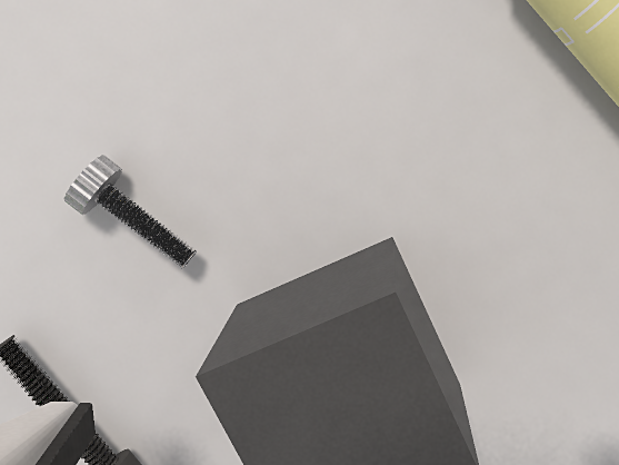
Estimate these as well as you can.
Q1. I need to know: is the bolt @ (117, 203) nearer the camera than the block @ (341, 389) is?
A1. no

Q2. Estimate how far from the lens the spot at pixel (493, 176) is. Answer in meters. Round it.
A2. 0.15 meters

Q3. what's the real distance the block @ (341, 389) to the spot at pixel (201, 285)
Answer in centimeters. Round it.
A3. 5 centimeters

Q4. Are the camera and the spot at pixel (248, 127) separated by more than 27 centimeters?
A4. no

